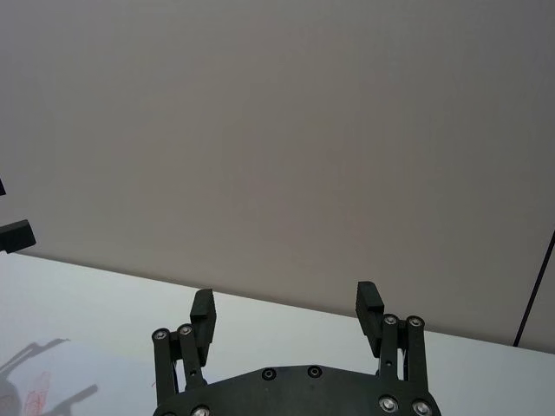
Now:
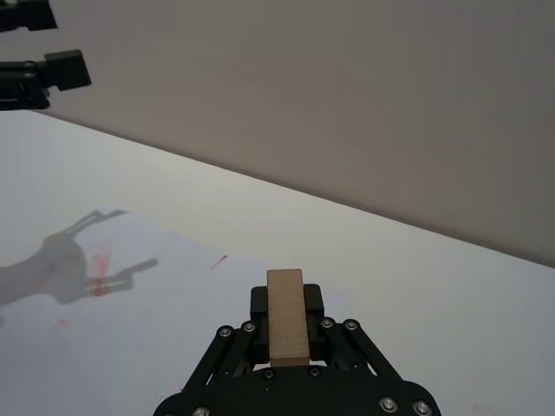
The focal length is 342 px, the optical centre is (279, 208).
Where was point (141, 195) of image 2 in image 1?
[81, 320]
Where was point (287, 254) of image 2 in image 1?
[221, 360]
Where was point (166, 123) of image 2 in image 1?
[105, 245]
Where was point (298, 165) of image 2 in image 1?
[229, 271]
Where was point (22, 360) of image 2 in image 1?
out of view
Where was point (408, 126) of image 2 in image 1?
[313, 233]
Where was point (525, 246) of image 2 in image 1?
[425, 319]
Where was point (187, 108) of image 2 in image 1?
[125, 231]
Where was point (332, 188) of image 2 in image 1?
[261, 288]
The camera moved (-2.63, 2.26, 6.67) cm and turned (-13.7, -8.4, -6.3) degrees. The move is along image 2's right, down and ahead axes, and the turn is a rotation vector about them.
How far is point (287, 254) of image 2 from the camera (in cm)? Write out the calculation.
Same point in image 1: (221, 360)
Lens distortion: small
With the camera's turn undone = (221, 360) rotated by (13.7, 8.4, 6.3) degrees = (263, 265)
Disparity in x = 263 - 287 = -24 px
Pixels from centre = 263 - 279 = -16 px
Depth = (focal length * move right - pixels from centre * move ahead) / disparity = (342 * (-2.63) - (-16) * 6.67) / (-24) = (-899.46 - (-106.72)) / (-24) = -792.74 / (-24) = 33.0 cm
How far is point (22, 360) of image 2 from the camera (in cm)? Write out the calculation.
Same point in image 1: out of view, so can't triangulate
Estimated depth ~ 25.3 cm
